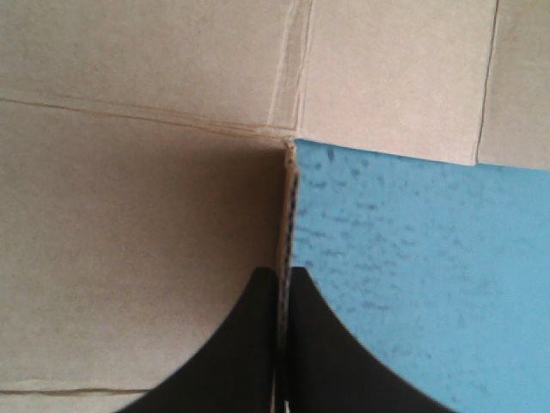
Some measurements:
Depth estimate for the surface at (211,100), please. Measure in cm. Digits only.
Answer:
17.5
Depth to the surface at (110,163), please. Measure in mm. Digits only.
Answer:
166
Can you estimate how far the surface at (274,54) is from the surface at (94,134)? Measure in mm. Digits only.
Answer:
80
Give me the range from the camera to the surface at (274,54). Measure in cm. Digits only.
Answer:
18.2
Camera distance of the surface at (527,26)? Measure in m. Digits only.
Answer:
0.222
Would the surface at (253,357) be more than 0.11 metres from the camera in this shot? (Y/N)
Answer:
N.
